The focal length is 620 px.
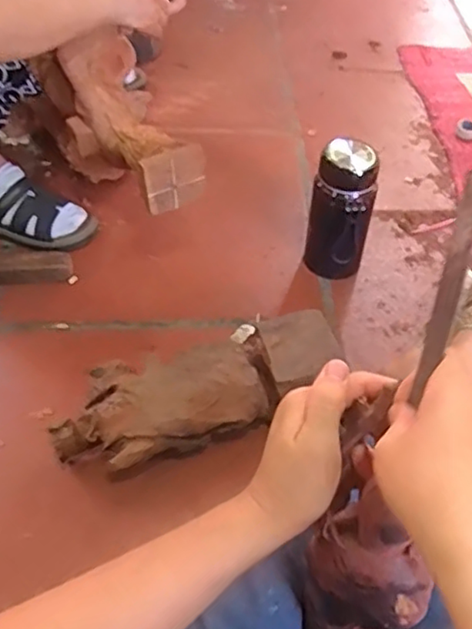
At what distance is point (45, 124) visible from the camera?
1.244m

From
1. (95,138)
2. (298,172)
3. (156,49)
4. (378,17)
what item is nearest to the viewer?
(95,138)

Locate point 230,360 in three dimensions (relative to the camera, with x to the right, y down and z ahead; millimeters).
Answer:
(-5, 63, 814)

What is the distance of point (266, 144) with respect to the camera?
1.273m

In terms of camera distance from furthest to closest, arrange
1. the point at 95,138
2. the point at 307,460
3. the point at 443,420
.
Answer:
the point at 95,138 > the point at 307,460 > the point at 443,420

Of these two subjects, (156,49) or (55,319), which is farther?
(156,49)

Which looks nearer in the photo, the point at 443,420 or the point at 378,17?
the point at 443,420

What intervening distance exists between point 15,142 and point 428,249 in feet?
2.595

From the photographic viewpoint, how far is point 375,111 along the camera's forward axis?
53.92 inches

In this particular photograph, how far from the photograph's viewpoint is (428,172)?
1240mm

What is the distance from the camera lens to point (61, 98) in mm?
1020

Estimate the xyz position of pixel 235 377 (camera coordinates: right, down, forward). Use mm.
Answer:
(1, 84, 801)

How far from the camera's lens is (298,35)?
5.240 ft

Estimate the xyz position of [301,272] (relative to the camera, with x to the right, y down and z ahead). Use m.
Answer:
(0.113, -0.069, 1.048)

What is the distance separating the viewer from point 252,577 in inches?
18.35

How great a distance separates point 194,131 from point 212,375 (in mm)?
641

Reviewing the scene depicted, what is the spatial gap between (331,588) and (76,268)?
747 mm

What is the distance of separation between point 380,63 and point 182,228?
0.743m

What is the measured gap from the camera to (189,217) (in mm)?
1122

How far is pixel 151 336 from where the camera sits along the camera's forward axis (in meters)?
0.936

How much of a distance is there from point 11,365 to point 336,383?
0.682m

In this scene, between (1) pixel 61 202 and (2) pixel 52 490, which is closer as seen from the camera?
(2) pixel 52 490

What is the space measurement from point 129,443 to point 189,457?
0.103m
